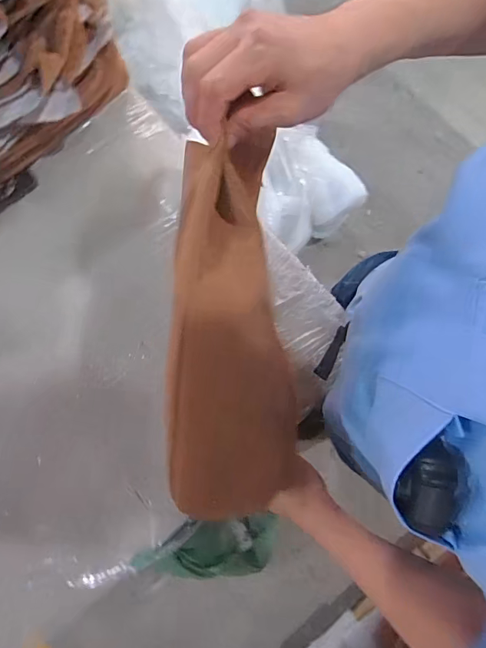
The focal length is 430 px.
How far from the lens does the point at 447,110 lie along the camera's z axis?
1.44 m

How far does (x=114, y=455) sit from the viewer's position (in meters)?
0.63

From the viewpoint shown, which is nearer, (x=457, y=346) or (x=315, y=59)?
(x=457, y=346)

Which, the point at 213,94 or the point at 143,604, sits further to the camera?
the point at 143,604

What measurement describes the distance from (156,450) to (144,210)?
0.39 metres

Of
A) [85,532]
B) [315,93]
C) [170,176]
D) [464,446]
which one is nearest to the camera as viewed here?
[464,446]

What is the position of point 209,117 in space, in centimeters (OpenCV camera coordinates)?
(-2.5, -15.3, 32.1)

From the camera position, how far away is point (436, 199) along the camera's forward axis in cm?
151.8

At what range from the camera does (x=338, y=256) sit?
4.978ft

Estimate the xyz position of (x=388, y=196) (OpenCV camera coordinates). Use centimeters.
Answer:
(50.6, -44.2, 152.2)

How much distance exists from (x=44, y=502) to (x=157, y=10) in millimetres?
976

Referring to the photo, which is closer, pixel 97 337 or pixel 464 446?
pixel 464 446

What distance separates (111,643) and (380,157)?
174.8 centimetres

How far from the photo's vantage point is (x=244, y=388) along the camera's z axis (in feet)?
1.24

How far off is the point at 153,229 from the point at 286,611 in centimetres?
125.7

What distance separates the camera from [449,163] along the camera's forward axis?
150.4 cm

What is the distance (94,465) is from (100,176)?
471mm

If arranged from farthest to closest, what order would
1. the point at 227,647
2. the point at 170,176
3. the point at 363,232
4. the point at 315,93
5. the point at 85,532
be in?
the point at 363,232 > the point at 227,647 > the point at 170,176 > the point at 85,532 > the point at 315,93

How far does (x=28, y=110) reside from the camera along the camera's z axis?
59.1 centimetres

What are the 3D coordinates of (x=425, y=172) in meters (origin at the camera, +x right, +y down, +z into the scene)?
(0.627, -0.521, 1.512)

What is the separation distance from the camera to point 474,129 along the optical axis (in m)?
1.48

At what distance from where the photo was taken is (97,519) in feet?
2.03

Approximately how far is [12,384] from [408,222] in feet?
4.44
